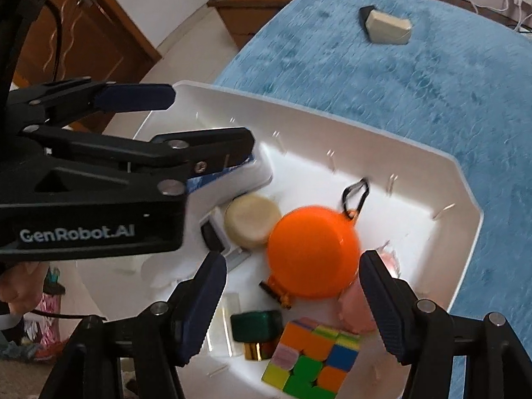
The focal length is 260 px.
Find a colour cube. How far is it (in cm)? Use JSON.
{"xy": [313, 362], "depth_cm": 14.7}
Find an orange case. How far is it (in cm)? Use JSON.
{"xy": [313, 253], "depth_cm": 18.6}
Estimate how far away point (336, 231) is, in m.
0.184
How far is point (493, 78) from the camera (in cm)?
24.2
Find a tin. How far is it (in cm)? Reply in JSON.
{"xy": [251, 222], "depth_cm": 22.9}
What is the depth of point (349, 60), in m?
0.307
